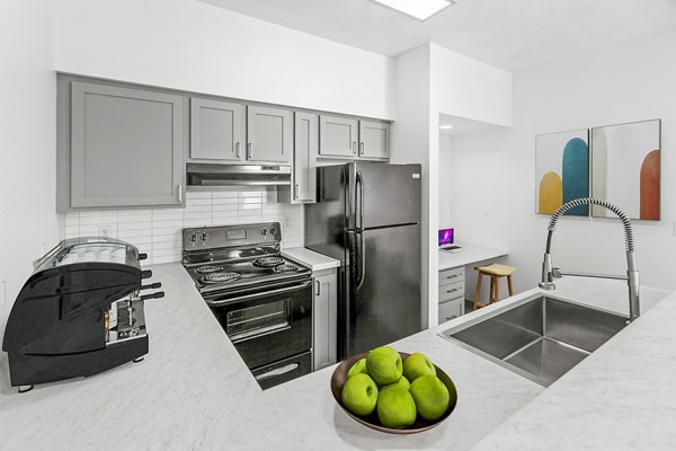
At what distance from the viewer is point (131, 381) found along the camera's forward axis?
38.1 inches

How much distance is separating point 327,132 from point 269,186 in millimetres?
670

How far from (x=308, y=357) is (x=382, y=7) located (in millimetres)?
2503

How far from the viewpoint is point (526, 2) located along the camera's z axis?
7.50 feet

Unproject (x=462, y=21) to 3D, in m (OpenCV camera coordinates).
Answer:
(0.93, -1.52, 2.52)

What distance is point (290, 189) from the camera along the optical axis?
8.91ft

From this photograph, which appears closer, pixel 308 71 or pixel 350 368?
pixel 350 368

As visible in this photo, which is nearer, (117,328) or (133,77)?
(117,328)

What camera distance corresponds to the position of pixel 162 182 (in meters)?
2.21

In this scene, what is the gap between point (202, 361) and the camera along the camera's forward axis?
1083mm

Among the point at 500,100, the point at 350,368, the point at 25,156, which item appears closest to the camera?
the point at 350,368

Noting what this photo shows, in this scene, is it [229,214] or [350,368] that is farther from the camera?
[229,214]

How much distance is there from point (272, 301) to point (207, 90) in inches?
58.6

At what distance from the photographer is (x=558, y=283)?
6.20 feet

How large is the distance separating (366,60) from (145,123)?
1.91 metres

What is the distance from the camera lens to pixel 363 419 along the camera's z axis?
0.68 metres

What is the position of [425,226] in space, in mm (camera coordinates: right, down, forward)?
(754, 5, 2924)

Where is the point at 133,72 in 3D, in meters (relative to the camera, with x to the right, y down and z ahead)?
(-1.25, -0.93, 2.07)

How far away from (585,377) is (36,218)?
2062 millimetres

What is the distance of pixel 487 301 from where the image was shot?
3926 mm

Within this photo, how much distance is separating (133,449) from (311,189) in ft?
7.34

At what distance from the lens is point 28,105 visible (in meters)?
1.40

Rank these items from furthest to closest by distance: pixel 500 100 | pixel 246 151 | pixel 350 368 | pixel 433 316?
pixel 500 100 → pixel 433 316 → pixel 246 151 → pixel 350 368
